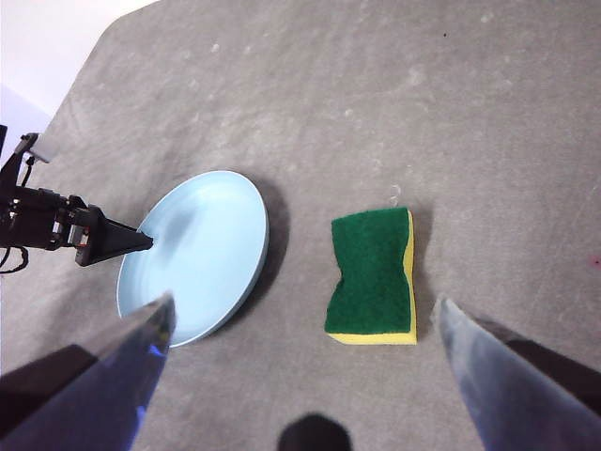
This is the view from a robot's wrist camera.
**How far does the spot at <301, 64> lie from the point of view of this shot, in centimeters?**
About 53.7 cm

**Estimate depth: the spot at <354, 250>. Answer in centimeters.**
About 33.7 cm

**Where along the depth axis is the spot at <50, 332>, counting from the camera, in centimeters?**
About 55.1 cm

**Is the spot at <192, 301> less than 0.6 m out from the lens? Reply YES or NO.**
YES

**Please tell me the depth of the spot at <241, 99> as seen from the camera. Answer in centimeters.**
About 57.1 cm

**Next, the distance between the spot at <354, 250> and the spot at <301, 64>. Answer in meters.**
About 0.304 m

